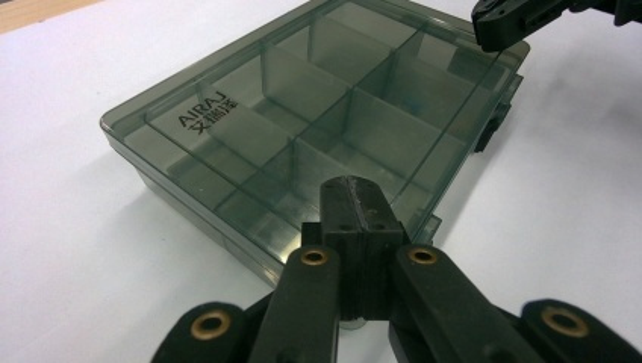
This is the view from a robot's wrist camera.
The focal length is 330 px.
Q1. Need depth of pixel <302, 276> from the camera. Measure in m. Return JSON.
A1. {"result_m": 0.065}

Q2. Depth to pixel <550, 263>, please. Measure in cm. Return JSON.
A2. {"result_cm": 16.7}

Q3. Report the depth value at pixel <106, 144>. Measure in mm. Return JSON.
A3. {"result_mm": 189}

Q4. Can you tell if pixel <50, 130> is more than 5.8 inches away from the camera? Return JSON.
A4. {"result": true}

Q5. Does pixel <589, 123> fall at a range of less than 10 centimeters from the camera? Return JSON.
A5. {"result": false}

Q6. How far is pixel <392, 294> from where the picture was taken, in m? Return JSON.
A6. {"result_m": 0.080}

